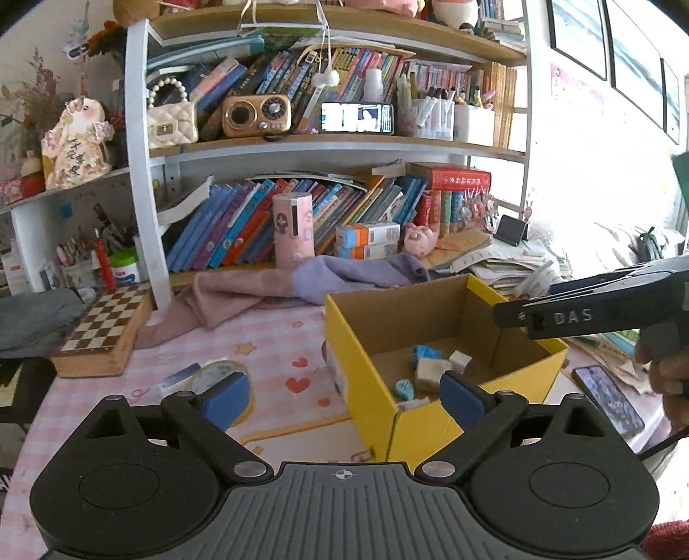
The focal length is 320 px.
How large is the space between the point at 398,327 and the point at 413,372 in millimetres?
74

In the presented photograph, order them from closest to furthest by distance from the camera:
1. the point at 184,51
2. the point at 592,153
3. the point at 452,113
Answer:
the point at 184,51 < the point at 452,113 < the point at 592,153

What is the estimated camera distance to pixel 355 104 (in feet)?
1.967

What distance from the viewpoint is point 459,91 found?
0.641 meters

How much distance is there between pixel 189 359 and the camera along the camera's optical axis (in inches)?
19.11

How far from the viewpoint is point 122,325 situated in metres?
0.477

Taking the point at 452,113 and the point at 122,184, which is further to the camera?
the point at 122,184

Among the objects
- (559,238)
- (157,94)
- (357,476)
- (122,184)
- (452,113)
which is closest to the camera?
(357,476)

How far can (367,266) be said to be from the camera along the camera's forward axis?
0.719 meters

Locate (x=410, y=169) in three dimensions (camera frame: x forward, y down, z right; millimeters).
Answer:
(872, -372, 187)

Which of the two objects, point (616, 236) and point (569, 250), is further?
point (616, 236)

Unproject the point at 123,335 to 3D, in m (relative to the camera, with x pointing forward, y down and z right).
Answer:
(0.460, 0.065, -0.386)

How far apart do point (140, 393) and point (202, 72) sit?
0.608m

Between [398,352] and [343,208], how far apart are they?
39.4 centimetres

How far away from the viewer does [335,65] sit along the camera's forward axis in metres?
0.587

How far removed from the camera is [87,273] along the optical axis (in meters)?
0.656

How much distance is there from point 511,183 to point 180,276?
3.345ft

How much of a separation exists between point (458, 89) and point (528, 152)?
0.841 ft

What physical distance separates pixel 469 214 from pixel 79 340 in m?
0.930

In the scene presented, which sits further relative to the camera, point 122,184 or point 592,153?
point 592,153

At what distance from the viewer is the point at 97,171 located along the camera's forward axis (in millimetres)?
464

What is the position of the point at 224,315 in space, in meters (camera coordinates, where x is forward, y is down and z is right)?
(0.575, 0.034, -0.228)

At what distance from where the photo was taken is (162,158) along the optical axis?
58.0 centimetres
